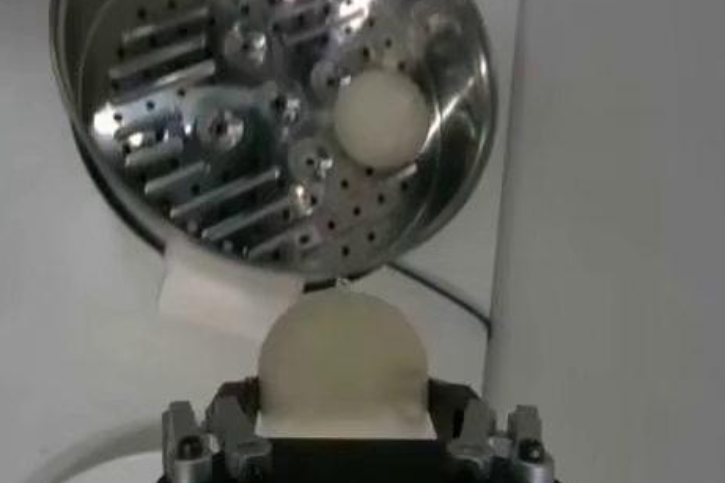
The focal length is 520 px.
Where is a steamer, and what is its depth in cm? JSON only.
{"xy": [187, 150], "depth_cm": 37.1}
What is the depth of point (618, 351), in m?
0.407
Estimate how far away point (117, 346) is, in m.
0.465
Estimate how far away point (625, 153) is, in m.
0.456
